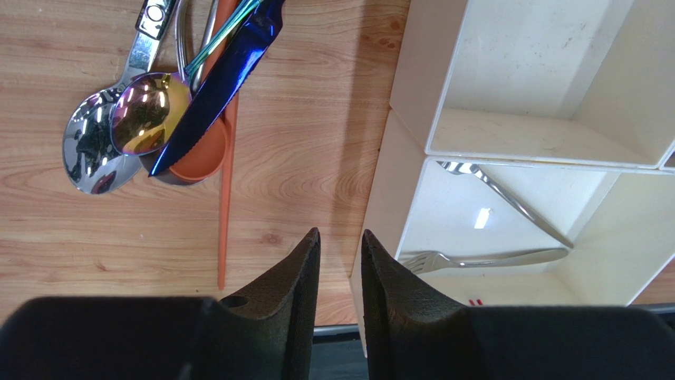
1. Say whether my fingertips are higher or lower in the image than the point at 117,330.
higher
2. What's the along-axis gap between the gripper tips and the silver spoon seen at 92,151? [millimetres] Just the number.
56
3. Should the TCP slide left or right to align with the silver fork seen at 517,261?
right
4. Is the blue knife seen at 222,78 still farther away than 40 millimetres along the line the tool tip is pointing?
yes
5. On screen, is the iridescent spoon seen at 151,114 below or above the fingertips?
above
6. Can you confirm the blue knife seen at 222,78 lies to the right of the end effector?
no
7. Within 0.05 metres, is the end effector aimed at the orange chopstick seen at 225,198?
no
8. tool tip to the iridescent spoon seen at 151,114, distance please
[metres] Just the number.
0.126
